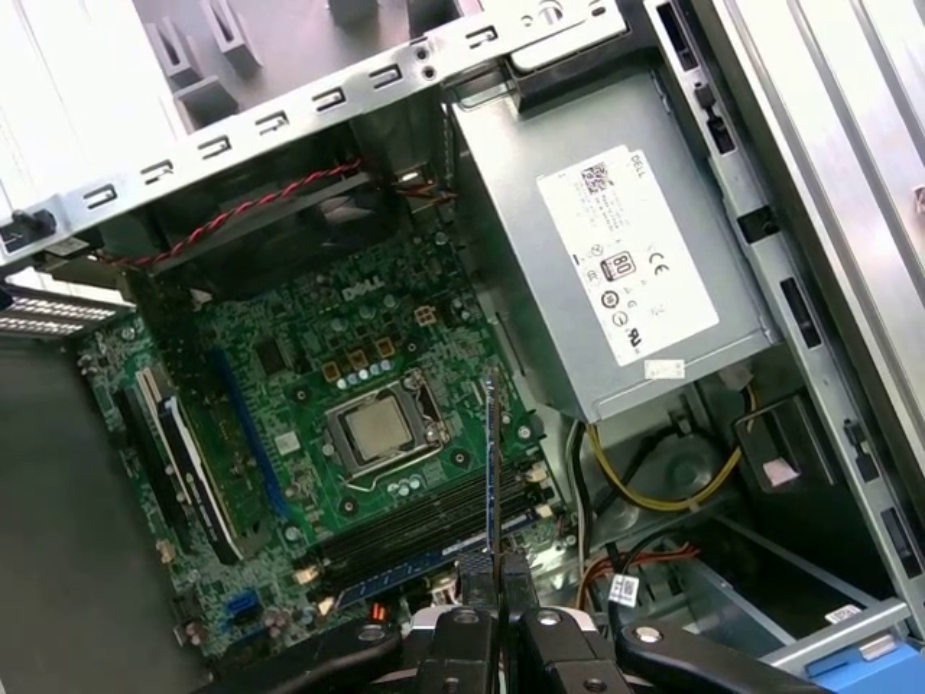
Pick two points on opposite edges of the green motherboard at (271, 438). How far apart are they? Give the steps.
Actual size ≈ 24.1 cm
Edges: (135, 488), (500, 355)
Size in pixels = √((500 − 135)² + (488 − 355)²) = 388 px
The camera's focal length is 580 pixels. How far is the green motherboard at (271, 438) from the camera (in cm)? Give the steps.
Distance = focal length × actual size ÷ size in pixels = 580 × 24.1 ÷ 388 = 36.0 cm
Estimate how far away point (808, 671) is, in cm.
20.9
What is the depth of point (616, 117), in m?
0.220
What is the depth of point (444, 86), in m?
0.214
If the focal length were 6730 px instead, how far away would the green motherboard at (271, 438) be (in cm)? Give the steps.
Distance = focal length × actual size ÷ size in pixels = 6730 × 24.1 ÷ 388 = 418.0 cm
